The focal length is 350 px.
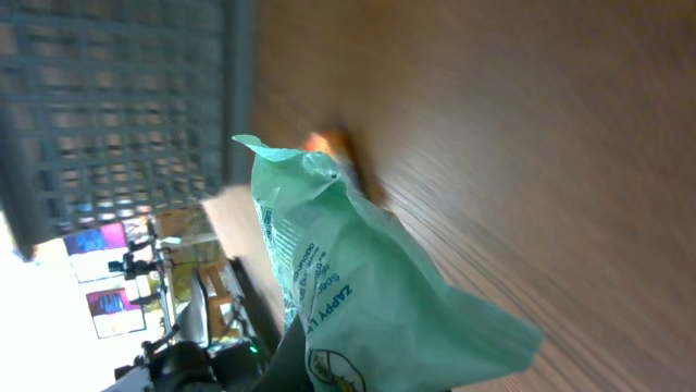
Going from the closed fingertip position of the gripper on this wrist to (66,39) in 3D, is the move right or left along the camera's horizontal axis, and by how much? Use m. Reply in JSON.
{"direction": "left", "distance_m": 0.271}

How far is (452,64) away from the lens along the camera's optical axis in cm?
19.9

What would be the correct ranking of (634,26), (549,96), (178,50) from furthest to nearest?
(178,50) > (549,96) > (634,26)

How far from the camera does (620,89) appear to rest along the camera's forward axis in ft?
0.445

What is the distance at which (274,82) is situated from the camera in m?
0.405

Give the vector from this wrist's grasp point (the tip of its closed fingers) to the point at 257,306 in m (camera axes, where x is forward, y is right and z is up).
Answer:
(0.500, -0.148, -0.154)

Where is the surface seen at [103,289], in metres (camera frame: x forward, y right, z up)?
(2.267, -1.562, -0.611)

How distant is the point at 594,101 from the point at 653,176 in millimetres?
36

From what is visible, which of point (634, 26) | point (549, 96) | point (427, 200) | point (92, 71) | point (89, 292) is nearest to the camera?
point (634, 26)

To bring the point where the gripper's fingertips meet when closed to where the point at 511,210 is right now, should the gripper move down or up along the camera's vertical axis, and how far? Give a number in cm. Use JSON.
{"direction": "up", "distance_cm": 2.7}

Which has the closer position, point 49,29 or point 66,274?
point 49,29

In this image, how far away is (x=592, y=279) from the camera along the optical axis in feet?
0.503

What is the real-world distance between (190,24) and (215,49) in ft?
0.125

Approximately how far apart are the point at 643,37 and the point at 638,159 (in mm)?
44

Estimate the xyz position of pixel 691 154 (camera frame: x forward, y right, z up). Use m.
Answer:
(0.121, 0.120, 0.014)

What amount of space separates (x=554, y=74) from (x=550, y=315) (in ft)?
0.372

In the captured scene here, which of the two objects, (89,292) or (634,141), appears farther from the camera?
(89,292)

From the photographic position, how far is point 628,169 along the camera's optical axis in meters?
0.137

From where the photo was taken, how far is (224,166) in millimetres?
513

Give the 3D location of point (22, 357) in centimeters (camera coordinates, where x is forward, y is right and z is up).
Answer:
(213.9, -196.8, -99.3)

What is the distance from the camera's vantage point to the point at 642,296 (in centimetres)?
13.9

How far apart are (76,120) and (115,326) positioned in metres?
2.432

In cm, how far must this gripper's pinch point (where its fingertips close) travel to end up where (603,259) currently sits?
12.3

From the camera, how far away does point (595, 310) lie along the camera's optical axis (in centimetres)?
15.4

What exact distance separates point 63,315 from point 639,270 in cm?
297.2

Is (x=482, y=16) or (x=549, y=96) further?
(x=482, y=16)

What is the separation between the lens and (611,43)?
0.136m
